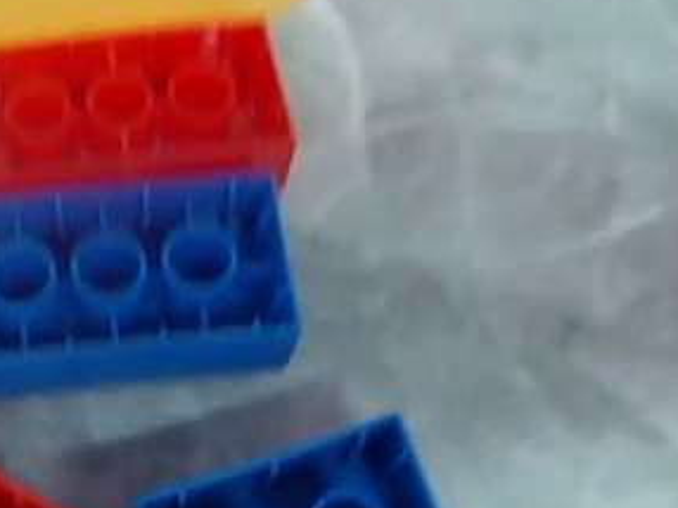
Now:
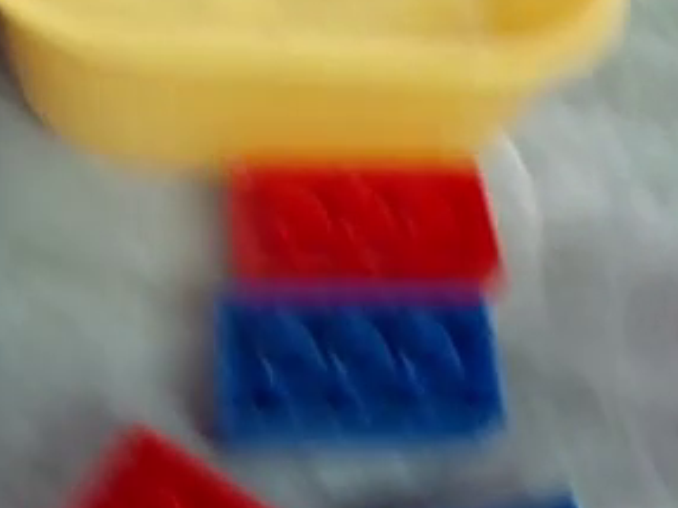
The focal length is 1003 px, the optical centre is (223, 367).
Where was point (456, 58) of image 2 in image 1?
out of view
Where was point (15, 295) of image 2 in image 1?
out of view
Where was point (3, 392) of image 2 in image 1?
out of view
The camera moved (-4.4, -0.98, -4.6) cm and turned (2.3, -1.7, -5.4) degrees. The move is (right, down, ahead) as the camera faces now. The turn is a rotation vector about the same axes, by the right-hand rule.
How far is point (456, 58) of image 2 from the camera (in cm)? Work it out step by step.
Same point in image 1: out of view, so can't triangulate
Depth by eye ~ 20.2 cm
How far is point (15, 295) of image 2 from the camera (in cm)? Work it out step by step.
Same point in image 1: out of view, so can't triangulate
Depth by eye ~ 24.2 cm
